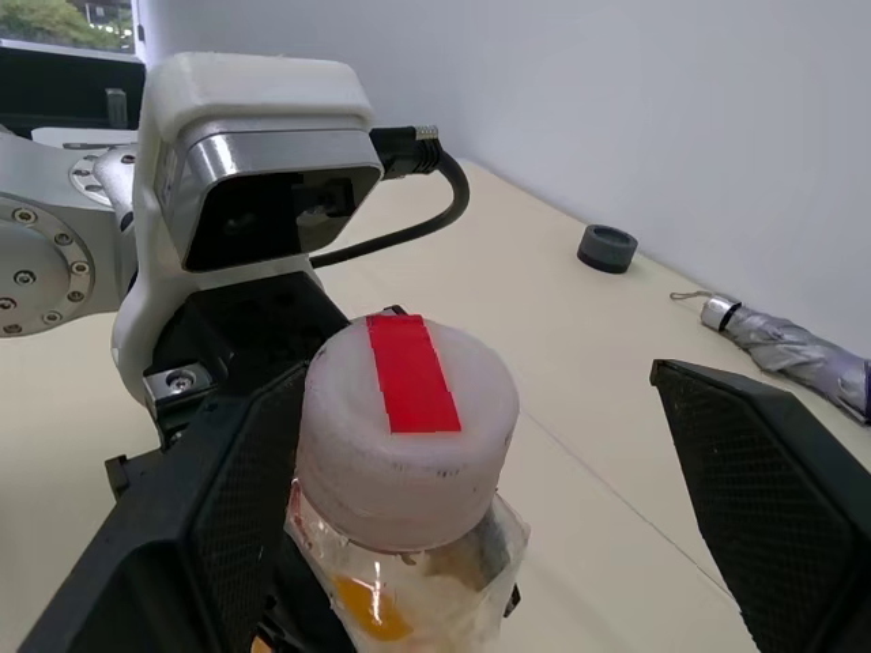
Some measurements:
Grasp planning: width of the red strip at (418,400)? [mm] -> Looks like 13 millimeters.
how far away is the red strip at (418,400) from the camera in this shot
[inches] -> The camera is 4.0 inches from the red strip at (418,400).
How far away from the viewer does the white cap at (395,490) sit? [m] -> Roughly 0.093 meters.
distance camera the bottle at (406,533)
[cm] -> Close to 9.9 centimeters.
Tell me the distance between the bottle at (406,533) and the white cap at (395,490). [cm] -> Roughly 1.2 centimeters.
